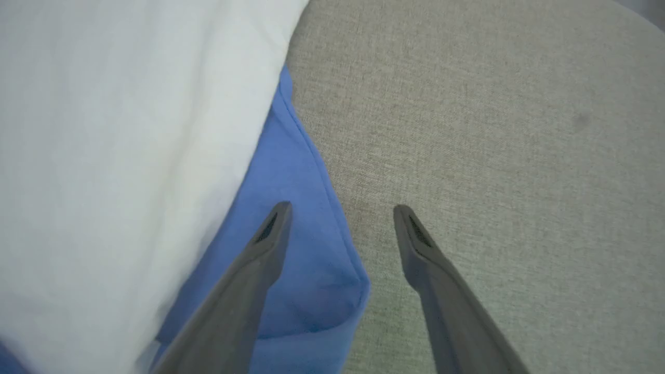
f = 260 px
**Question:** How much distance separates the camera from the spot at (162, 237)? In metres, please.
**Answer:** The spot at (162, 237) sits 0.101 metres from the camera.

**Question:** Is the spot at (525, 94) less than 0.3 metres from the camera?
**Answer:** Yes

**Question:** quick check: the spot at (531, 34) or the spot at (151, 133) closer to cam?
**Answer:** Out of the spot at (531, 34) and the spot at (151, 133), closest to the camera is the spot at (151, 133).

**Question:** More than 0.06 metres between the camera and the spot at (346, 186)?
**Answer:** Yes

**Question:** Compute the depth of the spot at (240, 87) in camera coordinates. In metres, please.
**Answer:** The spot at (240, 87) lies at roughly 0.119 metres from the camera.

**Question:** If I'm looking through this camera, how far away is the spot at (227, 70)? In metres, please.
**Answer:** The estimated depth of the spot at (227, 70) from the camera is 0.121 metres.

